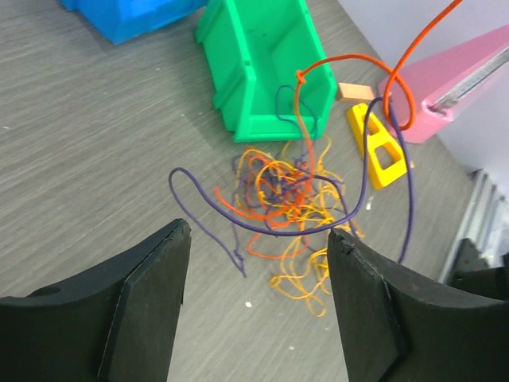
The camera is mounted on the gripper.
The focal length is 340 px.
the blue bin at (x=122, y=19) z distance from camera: 30.3 centimeters
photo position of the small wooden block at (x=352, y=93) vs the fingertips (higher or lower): Higher
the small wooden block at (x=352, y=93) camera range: 52.5 centimeters
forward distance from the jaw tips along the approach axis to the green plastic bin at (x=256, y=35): 37.0 centimeters
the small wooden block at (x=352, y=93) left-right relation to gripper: Right
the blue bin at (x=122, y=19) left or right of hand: Left
